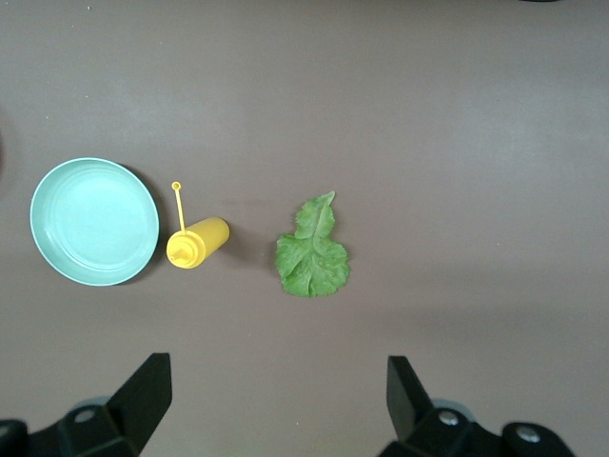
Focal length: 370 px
**On a round trip from its current spot to the yellow squeeze bottle at (191, 245) and back, does the gripper's outbound leg head left in the camera view?**
yes

**Would light from a torch held at the yellow squeeze bottle at (191, 245) have to travel right or left across the picture to reach the leaf at (311, 266)?**
right

